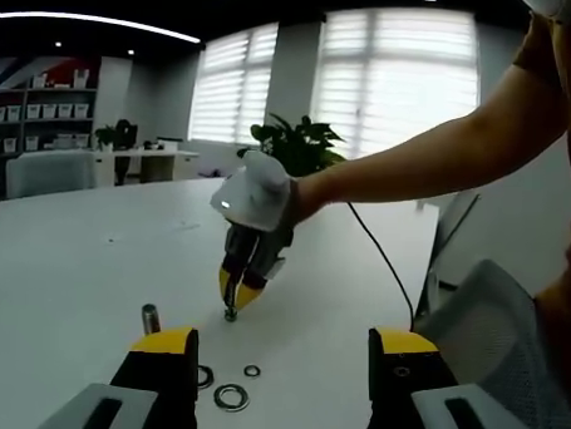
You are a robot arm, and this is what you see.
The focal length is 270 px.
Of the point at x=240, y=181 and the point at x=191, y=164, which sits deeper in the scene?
point at x=191, y=164
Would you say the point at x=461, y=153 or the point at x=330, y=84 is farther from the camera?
point at x=330, y=84
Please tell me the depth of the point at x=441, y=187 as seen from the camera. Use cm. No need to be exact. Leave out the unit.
27
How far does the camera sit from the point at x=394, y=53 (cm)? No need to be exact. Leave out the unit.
202
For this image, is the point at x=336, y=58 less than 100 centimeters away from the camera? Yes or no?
No.
